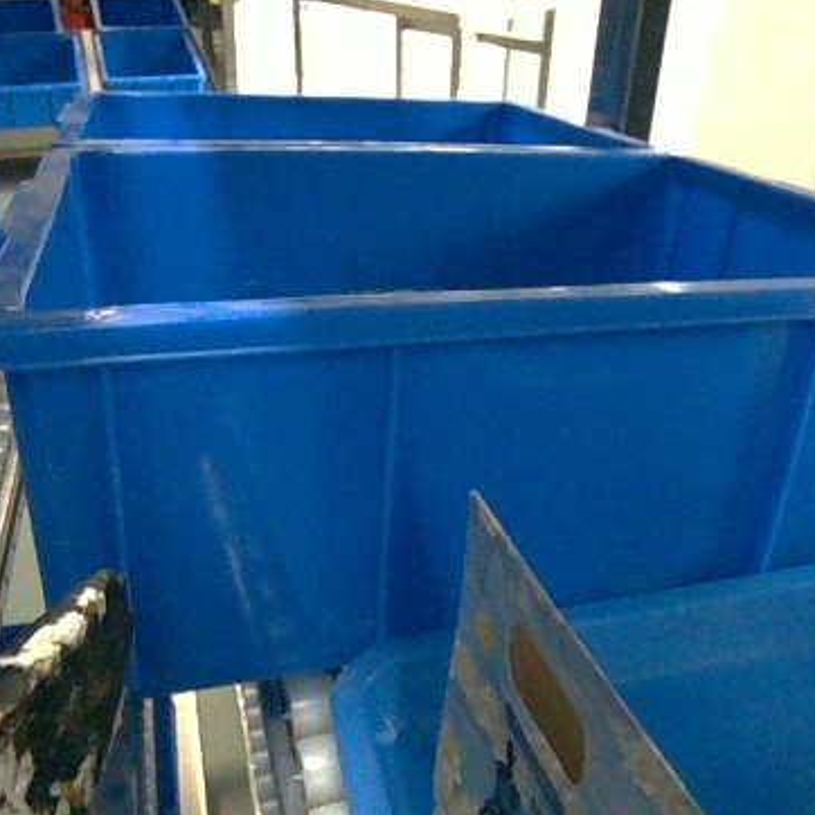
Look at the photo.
Tell me which way, left or right, the TCP should go for the blue bin @ x=699, y=372. right
If the gripper moves 0.1 meters in the direction it points, is it still short of the blue bin @ x=699, y=372, or not? Yes
